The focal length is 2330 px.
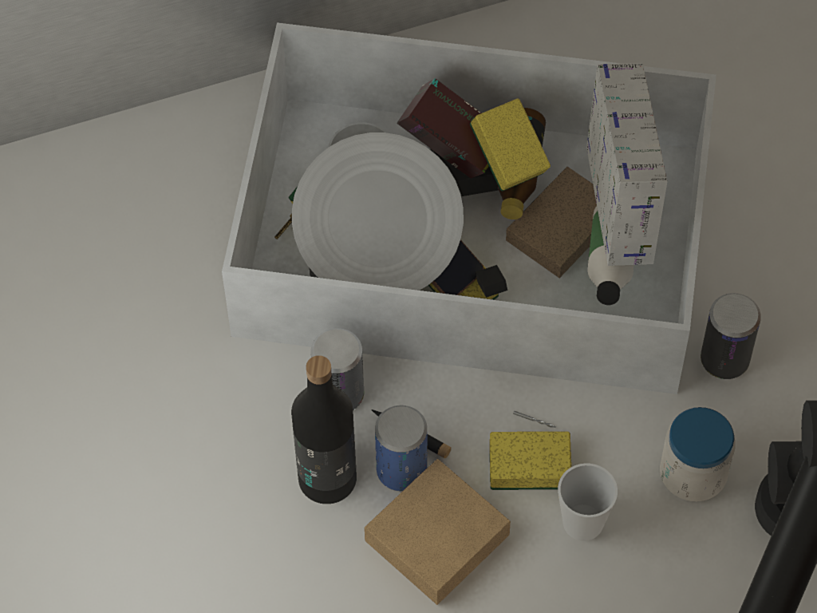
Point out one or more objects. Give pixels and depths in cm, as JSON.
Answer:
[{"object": "can", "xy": [730, 336], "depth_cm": 299.7}, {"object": "block", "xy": [491, 281], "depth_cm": 309.7}]

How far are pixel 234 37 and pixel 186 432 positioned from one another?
0.580 metres

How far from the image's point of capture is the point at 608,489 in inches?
115.87

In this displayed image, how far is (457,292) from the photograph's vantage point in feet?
10.206

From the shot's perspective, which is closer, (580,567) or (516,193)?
(580,567)

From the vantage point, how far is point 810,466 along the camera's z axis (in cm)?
264.4

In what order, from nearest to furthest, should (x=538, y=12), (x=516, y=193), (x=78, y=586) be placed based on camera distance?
(x=78, y=586) < (x=516, y=193) < (x=538, y=12)

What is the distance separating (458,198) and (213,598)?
2.020ft

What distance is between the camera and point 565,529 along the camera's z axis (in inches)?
117.62

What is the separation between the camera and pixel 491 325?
300.4 cm

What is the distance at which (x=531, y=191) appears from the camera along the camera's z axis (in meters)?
3.174

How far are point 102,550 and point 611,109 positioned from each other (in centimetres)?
86.2

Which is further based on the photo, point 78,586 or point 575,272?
point 575,272

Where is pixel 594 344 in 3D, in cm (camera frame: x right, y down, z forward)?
(23.9, 4.9, 300.7)

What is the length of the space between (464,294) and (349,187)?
0.690 ft

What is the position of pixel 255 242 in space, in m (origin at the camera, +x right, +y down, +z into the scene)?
(-0.209, -0.088, 3.188)

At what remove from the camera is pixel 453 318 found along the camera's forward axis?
9.857 ft

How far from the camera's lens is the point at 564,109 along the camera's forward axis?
10.652 ft
